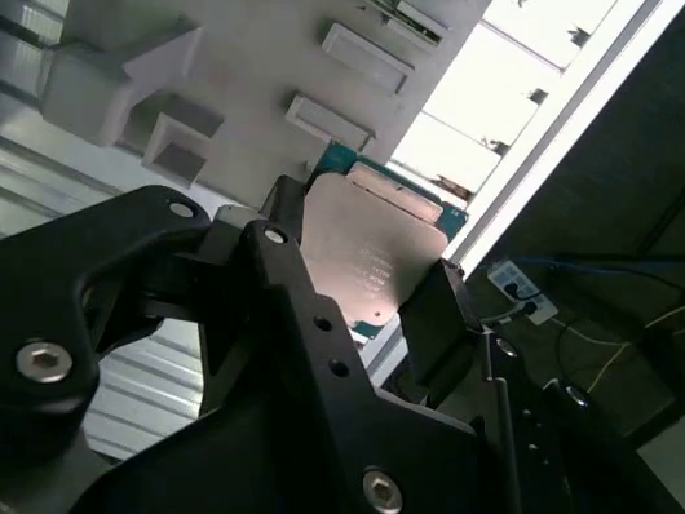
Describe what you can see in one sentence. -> A black gripper holds a computer processor with a metal lid and green edges above a grey work surface with pale fixtures, with cables and a power strip in a dark area to the right.
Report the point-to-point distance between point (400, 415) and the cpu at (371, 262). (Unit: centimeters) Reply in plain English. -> The distance separating point (400, 415) and the cpu at (371, 262) is roughly 7.1cm.
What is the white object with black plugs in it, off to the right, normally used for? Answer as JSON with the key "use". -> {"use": "supplying mains electricity to several plugged-in devices"}
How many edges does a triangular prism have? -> Nine edges
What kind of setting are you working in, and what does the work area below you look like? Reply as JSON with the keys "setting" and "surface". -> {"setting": "an indoor workstation", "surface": "a grey surface with pale fixtures, beside ridged metallic strips and a bright white panel"}
